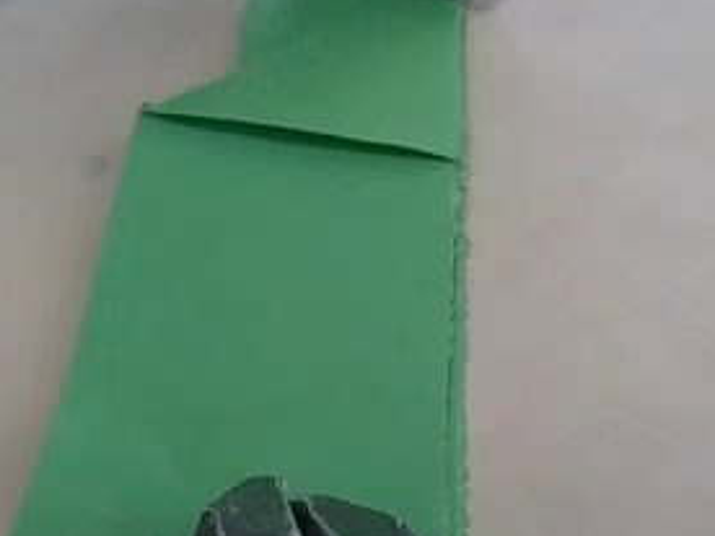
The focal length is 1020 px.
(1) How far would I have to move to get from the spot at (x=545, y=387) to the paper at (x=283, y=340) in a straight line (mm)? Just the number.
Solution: 29
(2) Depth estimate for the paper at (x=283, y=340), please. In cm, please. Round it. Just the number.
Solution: 12
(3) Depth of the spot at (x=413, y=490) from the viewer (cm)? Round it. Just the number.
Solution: 11
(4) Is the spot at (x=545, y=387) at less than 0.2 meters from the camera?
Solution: Yes
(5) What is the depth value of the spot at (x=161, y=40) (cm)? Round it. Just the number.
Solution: 15
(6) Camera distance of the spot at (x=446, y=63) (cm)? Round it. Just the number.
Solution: 14
